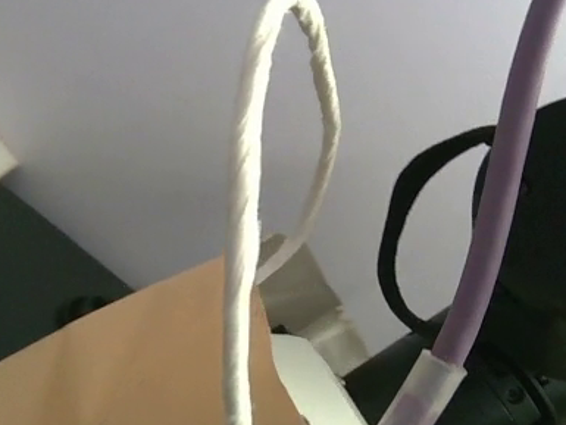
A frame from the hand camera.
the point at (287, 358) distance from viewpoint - 16.1 centimeters
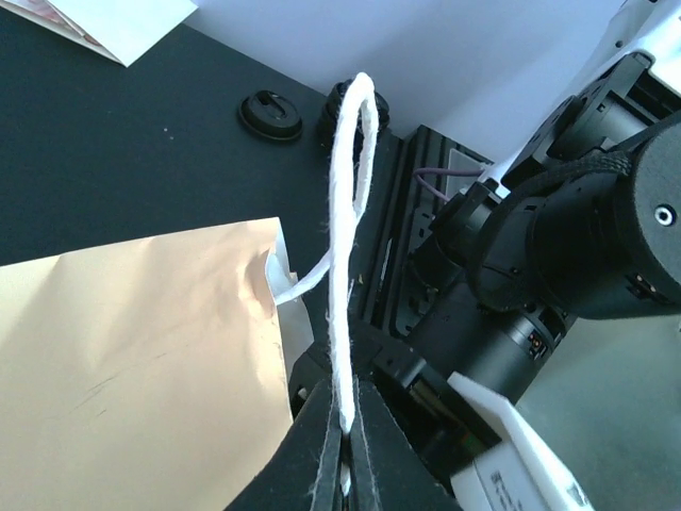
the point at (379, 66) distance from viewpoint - 64.7 centimeters
